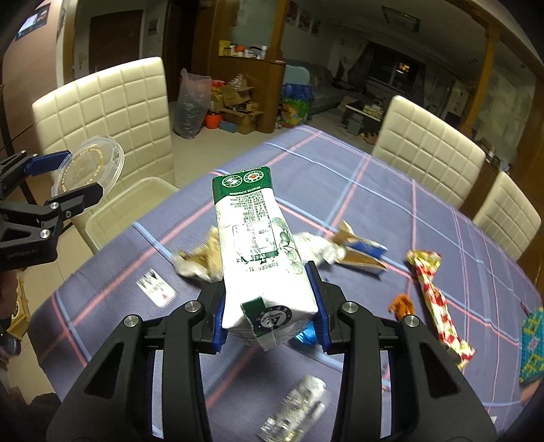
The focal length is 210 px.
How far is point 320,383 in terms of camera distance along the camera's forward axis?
0.436ft

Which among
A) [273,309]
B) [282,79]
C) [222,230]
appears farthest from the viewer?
[282,79]

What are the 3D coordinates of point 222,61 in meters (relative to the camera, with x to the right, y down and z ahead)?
(-0.591, -1.884, 1.954)

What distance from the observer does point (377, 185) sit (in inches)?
16.42

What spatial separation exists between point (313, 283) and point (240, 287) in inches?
1.28

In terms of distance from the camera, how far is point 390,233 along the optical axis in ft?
1.034

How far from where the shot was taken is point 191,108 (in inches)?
73.10

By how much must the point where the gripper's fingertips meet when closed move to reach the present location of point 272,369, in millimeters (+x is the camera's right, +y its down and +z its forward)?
(0, 104, 30)

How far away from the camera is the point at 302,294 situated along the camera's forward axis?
0.258 ft

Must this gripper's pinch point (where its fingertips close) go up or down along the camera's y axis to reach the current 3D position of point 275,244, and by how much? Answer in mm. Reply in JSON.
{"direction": "up", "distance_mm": 25}

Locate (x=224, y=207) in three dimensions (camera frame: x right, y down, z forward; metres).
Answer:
(-0.025, -0.006, 0.111)

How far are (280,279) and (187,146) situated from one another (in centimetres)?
213.4

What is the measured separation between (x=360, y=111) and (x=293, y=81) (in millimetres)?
1166

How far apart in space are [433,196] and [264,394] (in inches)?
23.44

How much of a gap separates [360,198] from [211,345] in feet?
1.212

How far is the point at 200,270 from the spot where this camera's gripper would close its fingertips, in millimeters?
100

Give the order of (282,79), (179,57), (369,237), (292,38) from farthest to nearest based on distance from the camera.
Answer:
(292,38) > (179,57) > (282,79) > (369,237)

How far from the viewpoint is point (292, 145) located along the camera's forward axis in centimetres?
47.4

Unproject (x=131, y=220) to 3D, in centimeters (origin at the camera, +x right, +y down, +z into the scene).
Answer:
(-44.2, 0.7, 55.7)

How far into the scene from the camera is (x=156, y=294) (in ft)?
0.618

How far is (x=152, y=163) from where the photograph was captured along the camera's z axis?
0.554 m

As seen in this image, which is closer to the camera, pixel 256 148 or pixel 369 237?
pixel 369 237

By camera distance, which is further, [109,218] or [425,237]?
[109,218]

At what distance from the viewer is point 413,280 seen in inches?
9.94

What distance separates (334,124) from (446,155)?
2891 millimetres

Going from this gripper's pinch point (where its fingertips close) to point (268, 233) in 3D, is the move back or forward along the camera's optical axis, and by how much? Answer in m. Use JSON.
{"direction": "back", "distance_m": 0.032}

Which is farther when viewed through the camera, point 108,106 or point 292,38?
point 292,38
